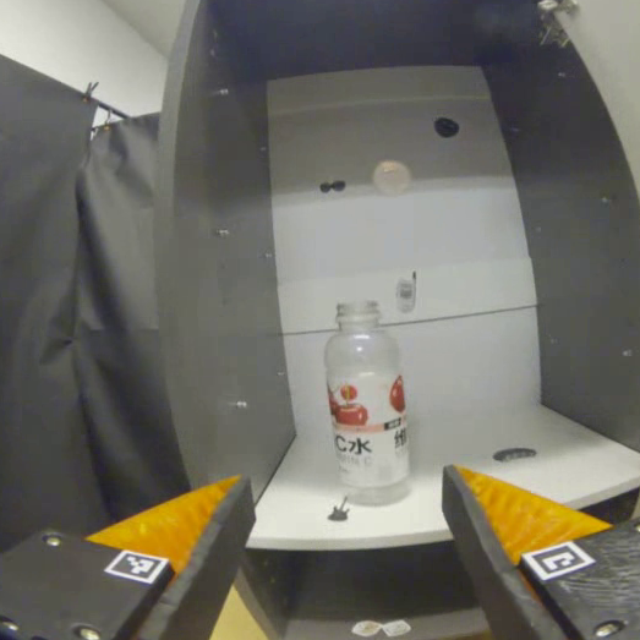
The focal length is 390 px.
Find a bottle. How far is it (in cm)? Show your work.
Location: (365, 386)
Endpoints: (329, 406), (404, 400)
Apparent span = √((404 - 329)² + (406 - 400)²) = 75 px
Real span ≈ 6.4 cm
Distance from the camera = focal length × real span / apparent span = 390 × 6.4 / 75 = 33.3 cm
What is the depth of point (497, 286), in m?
0.54
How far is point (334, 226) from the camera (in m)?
0.56
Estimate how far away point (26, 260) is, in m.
0.81
